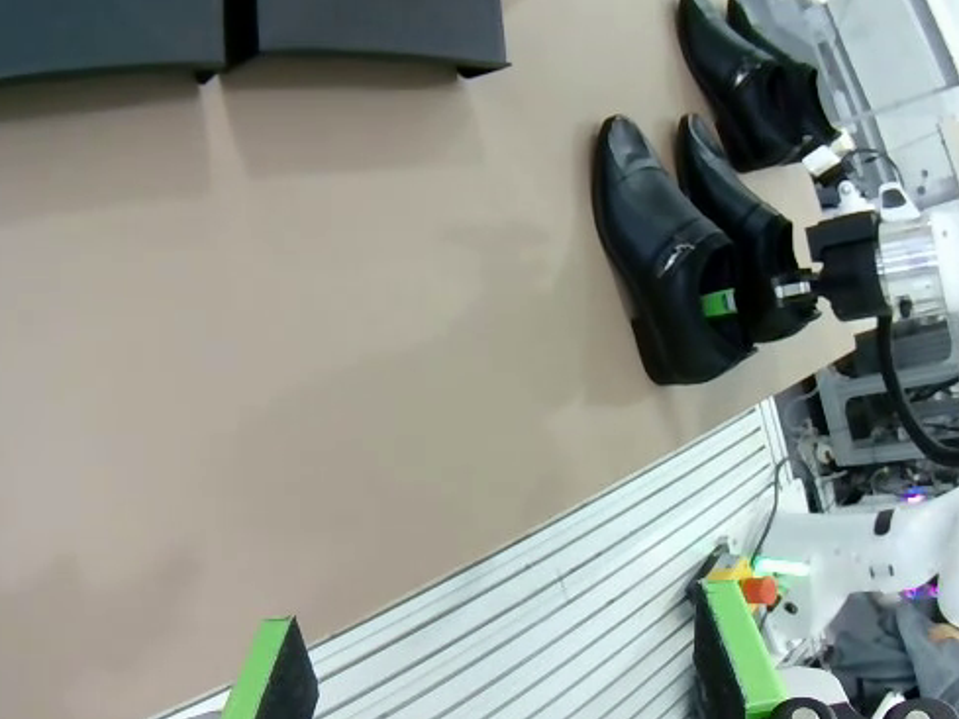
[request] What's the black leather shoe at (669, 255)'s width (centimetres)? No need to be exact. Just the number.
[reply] 10
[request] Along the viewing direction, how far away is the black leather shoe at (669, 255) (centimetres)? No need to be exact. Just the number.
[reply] 62
